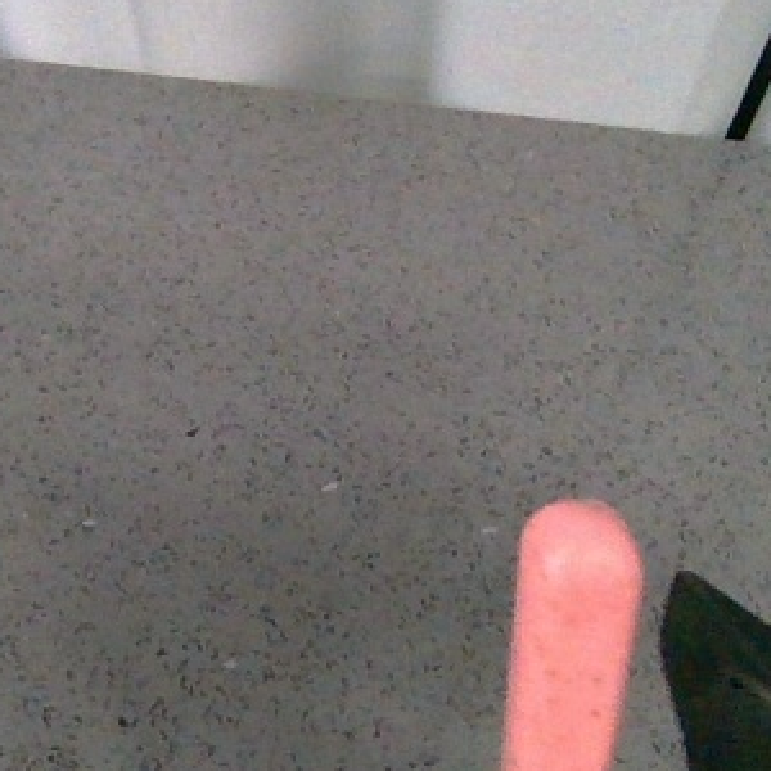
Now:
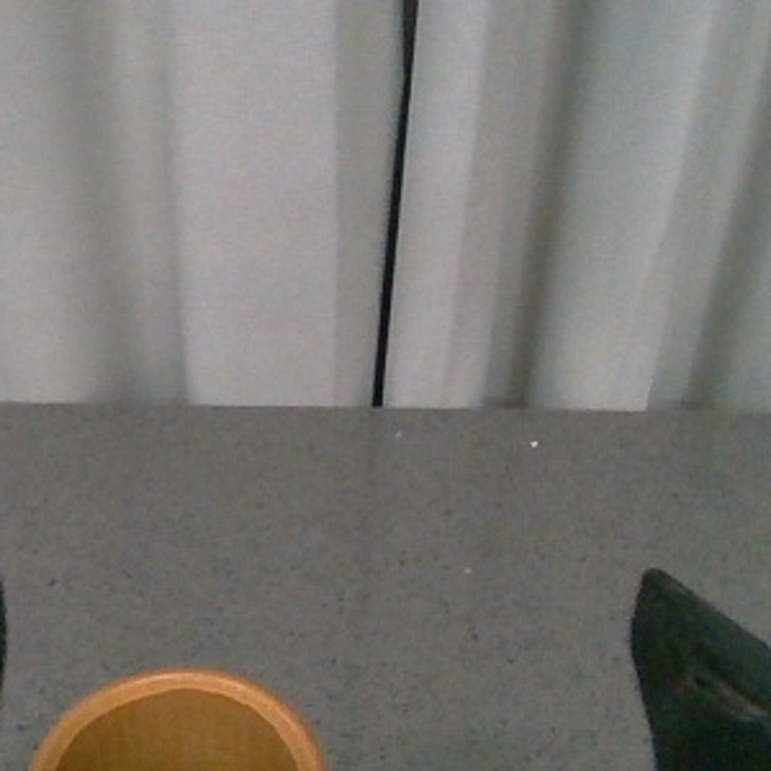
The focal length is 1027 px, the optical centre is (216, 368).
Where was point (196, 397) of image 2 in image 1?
[445, 96]
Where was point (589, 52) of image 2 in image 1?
out of view
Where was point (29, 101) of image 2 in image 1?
out of view
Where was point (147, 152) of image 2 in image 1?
out of view
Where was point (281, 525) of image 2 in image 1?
[582, 367]
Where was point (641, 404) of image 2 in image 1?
out of view
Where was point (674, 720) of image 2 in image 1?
on the gripper
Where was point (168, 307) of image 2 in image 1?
out of view
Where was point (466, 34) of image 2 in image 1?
out of view
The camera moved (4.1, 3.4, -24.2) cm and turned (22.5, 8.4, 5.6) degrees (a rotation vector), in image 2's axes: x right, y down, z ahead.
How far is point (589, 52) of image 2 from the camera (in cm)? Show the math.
Match in image 1: out of view, so can't triangulate
Estimated depth ~ 57.9 cm
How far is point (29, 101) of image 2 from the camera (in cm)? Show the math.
Match in image 1: out of view, so can't triangulate
Estimated depth ~ 58.5 cm
